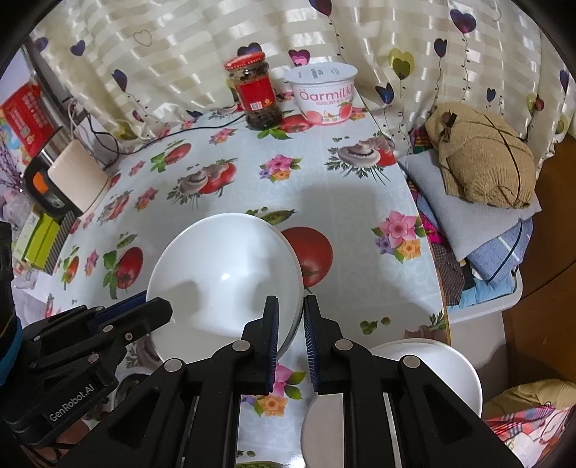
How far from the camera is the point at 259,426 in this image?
14.0 centimetres

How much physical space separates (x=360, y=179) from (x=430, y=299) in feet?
0.510

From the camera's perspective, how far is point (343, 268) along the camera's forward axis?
0.195 meters

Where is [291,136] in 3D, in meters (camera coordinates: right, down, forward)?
(0.006, -0.169, 0.317)

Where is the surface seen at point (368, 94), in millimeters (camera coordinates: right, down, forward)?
(160, -298, 345)

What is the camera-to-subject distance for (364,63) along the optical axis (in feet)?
0.883

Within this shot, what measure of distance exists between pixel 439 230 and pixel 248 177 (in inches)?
16.59

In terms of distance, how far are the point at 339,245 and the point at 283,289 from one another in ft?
0.280

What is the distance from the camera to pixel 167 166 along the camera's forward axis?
36.9 cm

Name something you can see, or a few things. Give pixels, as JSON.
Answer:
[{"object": "brown sack", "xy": [482, 155]}]

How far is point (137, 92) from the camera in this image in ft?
1.059

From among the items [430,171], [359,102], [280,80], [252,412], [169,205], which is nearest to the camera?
[252,412]

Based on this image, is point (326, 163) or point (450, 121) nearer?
point (326, 163)

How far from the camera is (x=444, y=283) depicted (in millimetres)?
405

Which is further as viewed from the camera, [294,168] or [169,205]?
[169,205]

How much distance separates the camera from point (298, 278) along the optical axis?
11.9 cm

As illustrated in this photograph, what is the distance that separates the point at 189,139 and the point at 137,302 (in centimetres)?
39.7

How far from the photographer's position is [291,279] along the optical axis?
0.432ft
